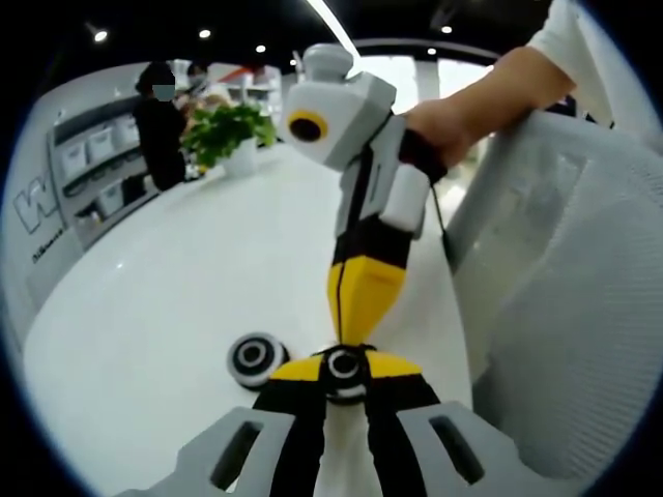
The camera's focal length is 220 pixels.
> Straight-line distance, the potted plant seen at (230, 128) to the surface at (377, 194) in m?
0.717 meters
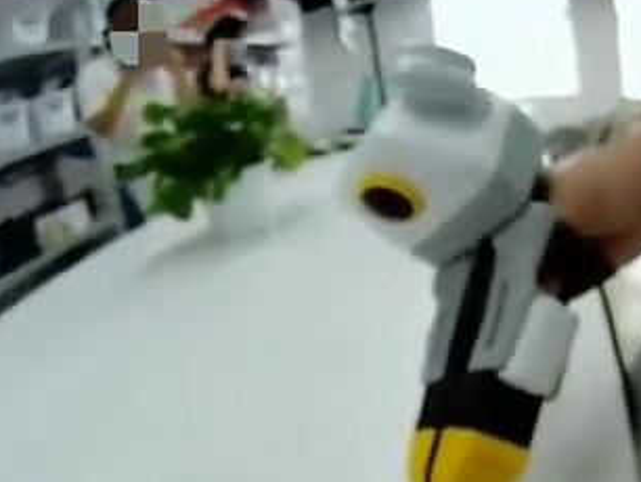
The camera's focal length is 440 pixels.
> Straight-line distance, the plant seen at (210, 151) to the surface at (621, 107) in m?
4.921 meters
